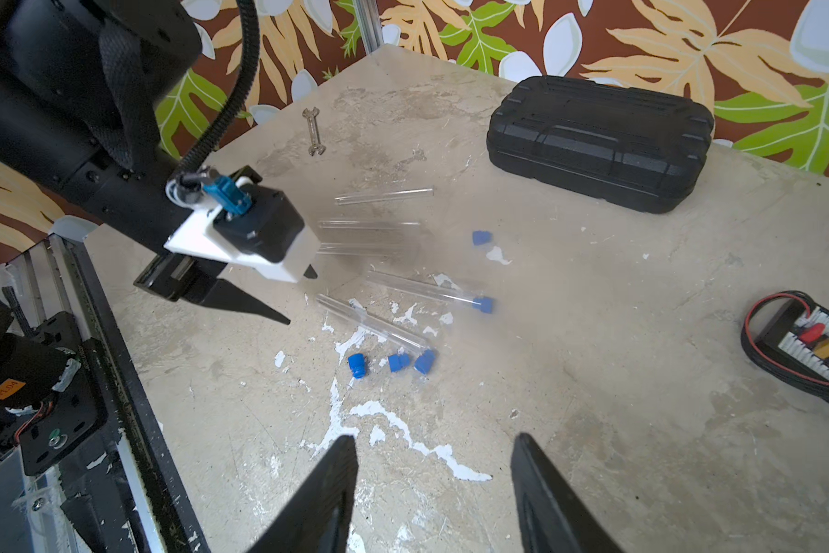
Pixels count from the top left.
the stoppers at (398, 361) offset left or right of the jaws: 4 centimeters to the left.
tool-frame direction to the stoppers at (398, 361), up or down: Down.
